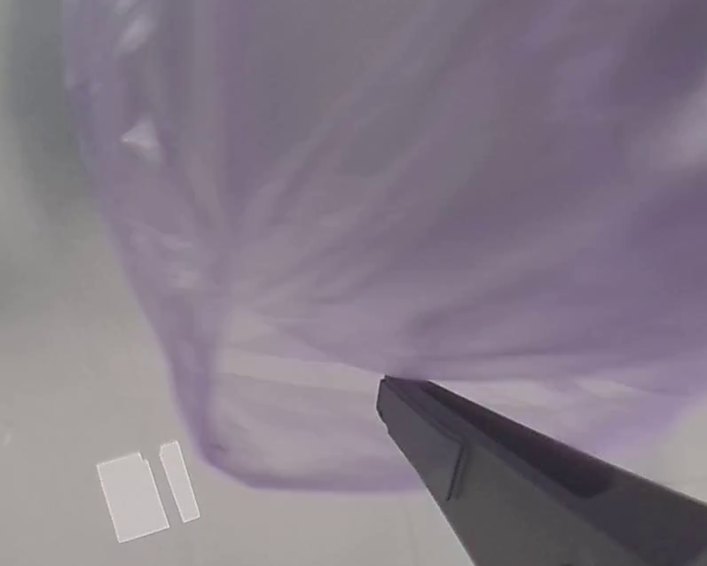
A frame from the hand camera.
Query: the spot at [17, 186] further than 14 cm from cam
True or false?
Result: true
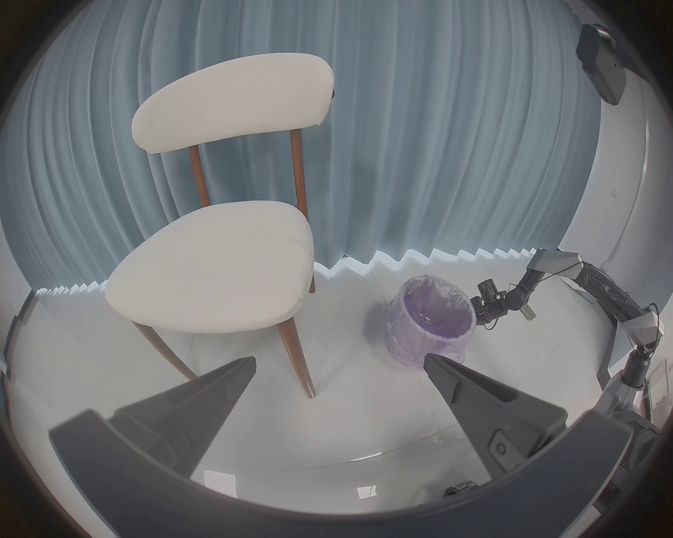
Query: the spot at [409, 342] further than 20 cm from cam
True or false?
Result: true
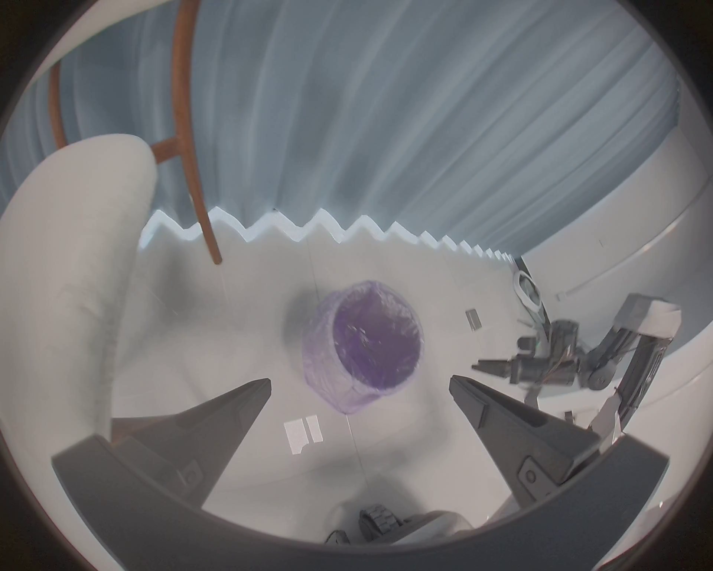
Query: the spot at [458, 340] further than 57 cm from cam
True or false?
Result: true
